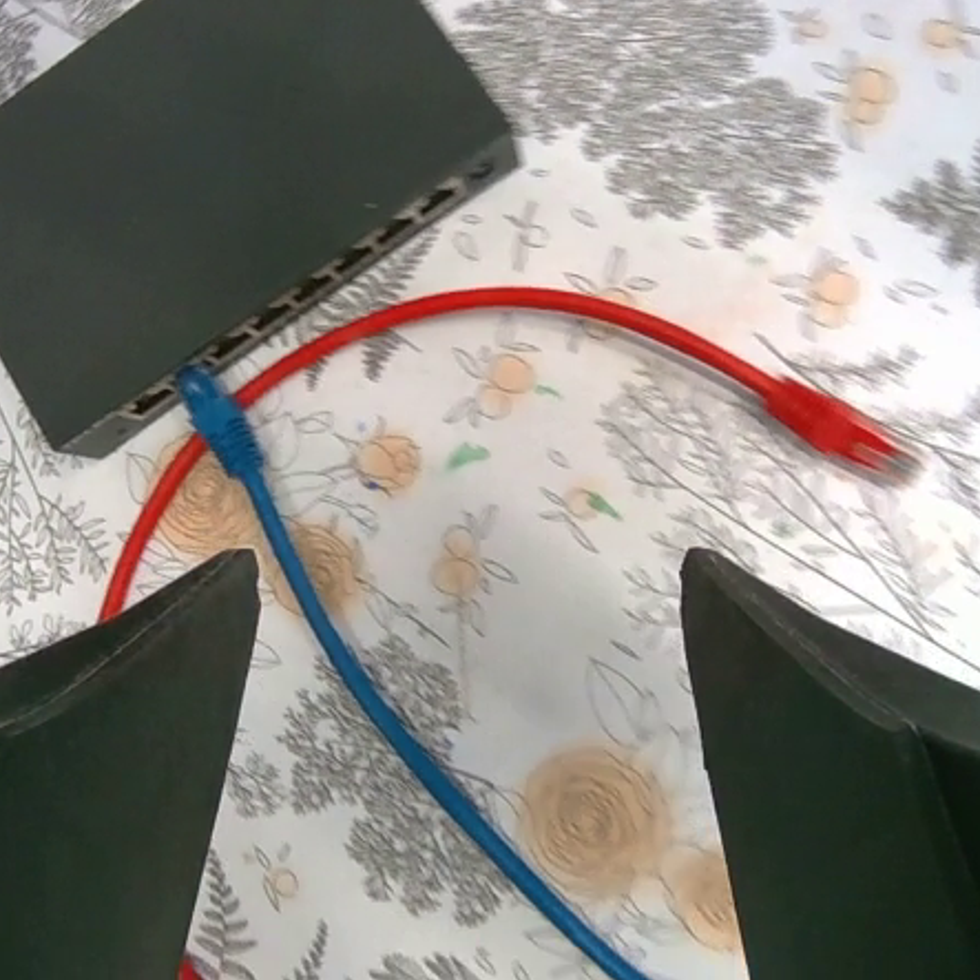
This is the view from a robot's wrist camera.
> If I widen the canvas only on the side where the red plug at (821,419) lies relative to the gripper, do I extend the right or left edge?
right
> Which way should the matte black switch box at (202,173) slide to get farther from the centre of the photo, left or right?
left
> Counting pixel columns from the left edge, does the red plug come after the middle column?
yes
